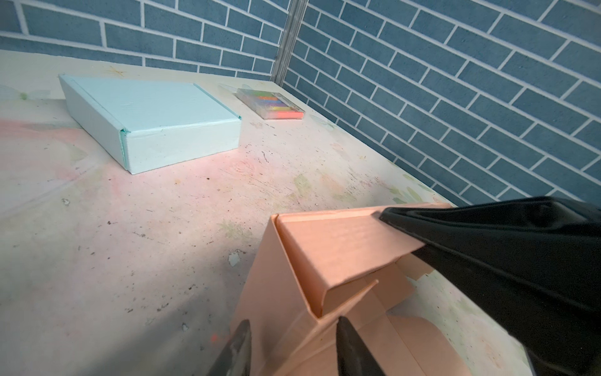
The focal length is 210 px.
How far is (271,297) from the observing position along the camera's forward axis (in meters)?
0.10

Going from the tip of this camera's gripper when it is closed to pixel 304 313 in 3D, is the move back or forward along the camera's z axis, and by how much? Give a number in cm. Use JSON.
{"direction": "back", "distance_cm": 2.1}

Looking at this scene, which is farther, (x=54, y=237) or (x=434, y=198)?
(x=434, y=198)

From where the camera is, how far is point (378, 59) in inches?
23.22

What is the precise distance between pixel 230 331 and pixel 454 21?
2.364 ft

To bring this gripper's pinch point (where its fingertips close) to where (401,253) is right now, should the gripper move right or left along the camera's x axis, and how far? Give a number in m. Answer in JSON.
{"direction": "right", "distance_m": 0.051}

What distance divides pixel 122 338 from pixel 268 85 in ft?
2.22

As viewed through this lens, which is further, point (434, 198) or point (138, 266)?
point (434, 198)

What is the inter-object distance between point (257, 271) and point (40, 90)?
1.160ft

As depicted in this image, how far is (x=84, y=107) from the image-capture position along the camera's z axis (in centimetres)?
20.6

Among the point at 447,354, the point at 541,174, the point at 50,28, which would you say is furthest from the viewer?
the point at 541,174

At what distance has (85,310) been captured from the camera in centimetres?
12.8

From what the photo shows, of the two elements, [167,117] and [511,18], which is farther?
[511,18]

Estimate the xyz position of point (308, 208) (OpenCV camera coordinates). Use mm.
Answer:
(22, 5, 289)

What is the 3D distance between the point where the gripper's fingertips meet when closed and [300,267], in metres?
0.03

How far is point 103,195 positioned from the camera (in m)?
0.19

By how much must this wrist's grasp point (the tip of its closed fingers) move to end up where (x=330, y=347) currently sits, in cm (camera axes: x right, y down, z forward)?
(3.1, 5.4, 7.2)

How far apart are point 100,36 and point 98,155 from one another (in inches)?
11.86

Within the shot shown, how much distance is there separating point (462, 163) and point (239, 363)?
704 mm

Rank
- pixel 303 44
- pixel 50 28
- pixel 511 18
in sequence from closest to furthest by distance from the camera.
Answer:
pixel 50 28
pixel 511 18
pixel 303 44

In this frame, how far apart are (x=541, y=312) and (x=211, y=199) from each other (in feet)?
0.79

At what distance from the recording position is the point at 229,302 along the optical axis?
0.16 m

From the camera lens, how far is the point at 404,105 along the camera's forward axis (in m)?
0.59

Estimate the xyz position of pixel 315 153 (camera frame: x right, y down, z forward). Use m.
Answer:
(0.046, -0.097, 0.428)

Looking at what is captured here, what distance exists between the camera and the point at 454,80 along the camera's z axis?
52.0cm

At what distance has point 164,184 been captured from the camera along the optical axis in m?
0.22

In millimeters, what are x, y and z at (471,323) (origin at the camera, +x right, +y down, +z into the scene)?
(218, 133, 255)
